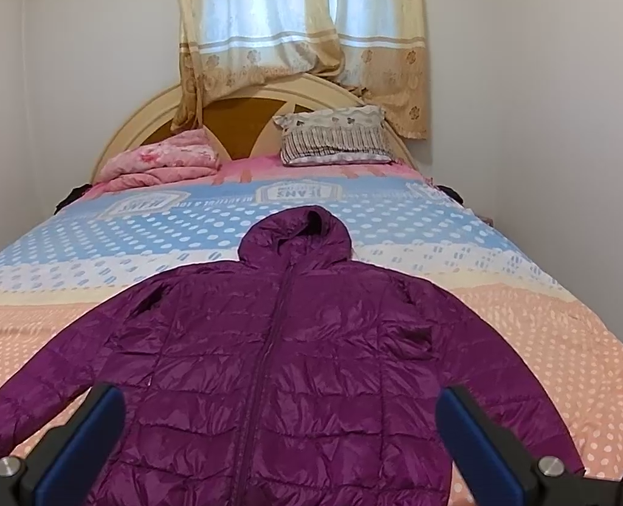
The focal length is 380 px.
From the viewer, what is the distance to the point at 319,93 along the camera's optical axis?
1924 millimetres

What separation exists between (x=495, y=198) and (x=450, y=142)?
1.558 feet

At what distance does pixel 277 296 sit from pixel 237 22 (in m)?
1.772

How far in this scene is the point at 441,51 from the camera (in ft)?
6.105

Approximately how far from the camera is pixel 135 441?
1.062 ft

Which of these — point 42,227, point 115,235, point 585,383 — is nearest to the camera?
point 585,383

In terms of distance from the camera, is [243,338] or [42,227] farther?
[42,227]

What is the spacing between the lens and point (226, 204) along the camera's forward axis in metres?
1.187

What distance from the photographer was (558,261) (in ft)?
5.213

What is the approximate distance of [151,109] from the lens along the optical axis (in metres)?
1.914

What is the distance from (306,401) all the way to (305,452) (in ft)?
0.219

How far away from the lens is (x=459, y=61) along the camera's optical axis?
187.7 centimetres

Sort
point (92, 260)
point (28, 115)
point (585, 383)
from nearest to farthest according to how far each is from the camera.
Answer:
point (585, 383), point (92, 260), point (28, 115)

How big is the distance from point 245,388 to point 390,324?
0.200m

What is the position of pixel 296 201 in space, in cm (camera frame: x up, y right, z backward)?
(16.7, -4.8, -119.9)

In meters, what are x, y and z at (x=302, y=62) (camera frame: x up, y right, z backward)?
(1.032, -0.026, -1.838)

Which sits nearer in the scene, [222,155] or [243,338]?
[243,338]

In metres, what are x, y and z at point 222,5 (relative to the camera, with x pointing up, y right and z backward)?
(1.383, -0.451, -1.688)

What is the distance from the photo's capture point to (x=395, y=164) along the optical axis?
1.796 m

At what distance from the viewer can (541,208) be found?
1706 millimetres

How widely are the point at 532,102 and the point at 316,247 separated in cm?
164.7

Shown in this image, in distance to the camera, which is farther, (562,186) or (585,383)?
(562,186)

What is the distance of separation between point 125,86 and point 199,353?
2043 mm
